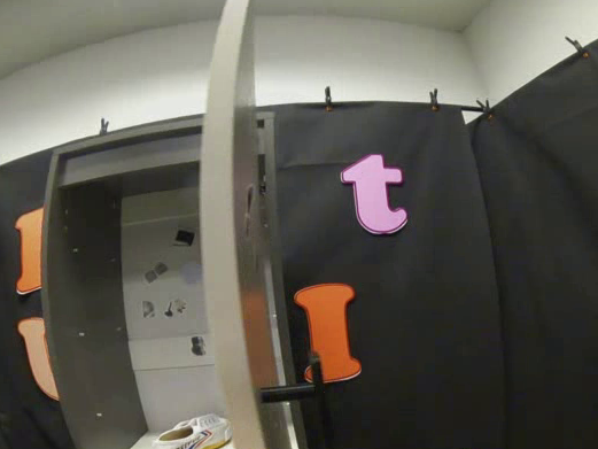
Question: what is distance between the spot at (467, 200) and the white sneaker at (192, 443)
Reply in plain English.
Answer: 1.019 meters or so.

Question: Tell me the distance between the camera and the white sneaker at (192, 443). Reply in plain English.
Answer: I'd say 0.495 meters.

Question: Depth to the tall grey shoe cabinet at (82, 325), please. Reply in plain English.
Answer: It's 0.550 meters away.

Question: Calculate the distance from the spot at (571, 393) to the tall grey shoe cabinet at (82, 325). Reply in plain English.
Answer: The distance is about 1.103 meters.

Question: So how far away from us is the spot at (391, 101) in this picture? Reply in plain English.
Answer: Depth: 1.237 meters.

Question: what depth is the spot at (441, 178) at
Reply in plain English.
Answer: Somewhere near 1.090 meters.

Question: Tell me the distance from the viewpoint to the spot at (400, 194). Reply in plain English.
Answer: I'd say 1.077 meters.

